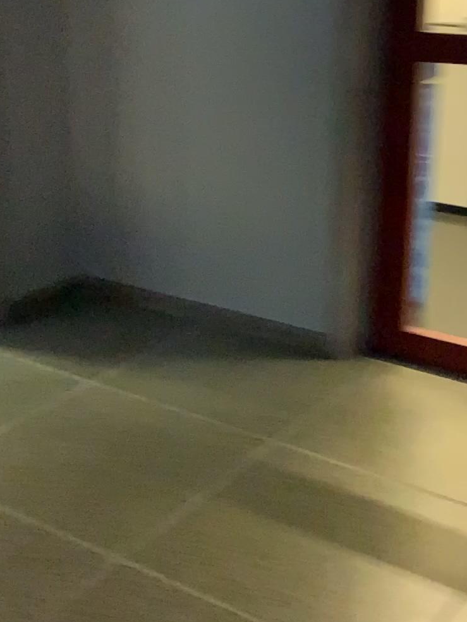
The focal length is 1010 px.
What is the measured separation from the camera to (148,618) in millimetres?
2187

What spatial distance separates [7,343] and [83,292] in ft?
1.75

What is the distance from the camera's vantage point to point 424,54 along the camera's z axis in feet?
10.2

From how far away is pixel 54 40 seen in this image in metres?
3.77

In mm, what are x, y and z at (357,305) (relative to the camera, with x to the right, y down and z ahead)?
(426, -18, 3437)

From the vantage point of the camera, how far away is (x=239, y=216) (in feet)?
11.8

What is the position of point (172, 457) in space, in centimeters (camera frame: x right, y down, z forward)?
(-17, 41, 285)

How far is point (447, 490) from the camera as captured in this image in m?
2.66

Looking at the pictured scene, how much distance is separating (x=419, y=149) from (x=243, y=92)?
2.11 feet

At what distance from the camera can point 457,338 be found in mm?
3334

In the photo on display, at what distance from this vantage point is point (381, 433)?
9.71 ft

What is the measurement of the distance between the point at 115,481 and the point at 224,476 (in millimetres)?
293

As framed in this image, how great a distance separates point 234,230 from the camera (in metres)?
3.63

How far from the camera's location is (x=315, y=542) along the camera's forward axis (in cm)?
245

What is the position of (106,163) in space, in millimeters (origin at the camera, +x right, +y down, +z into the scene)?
(-491, -571, 3894)
